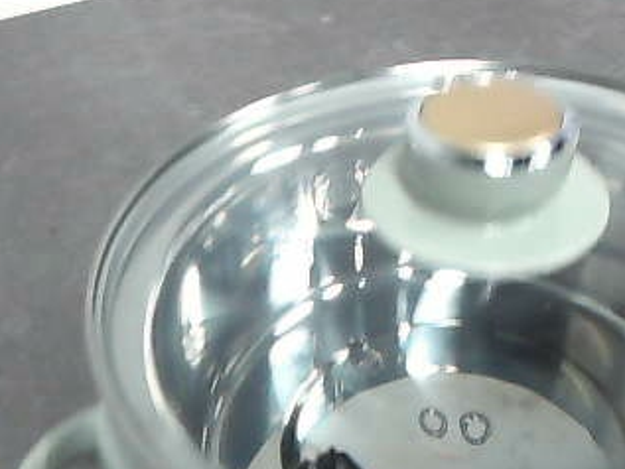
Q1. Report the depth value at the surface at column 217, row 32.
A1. approx. 28.3 inches

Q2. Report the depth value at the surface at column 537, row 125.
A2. approx. 9.3 inches

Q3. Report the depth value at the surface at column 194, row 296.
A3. approx. 12.6 inches

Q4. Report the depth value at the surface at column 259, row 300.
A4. approx. 13.9 inches

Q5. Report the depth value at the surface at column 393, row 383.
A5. approx. 15.8 inches

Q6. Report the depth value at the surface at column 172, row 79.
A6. approx. 26.2 inches

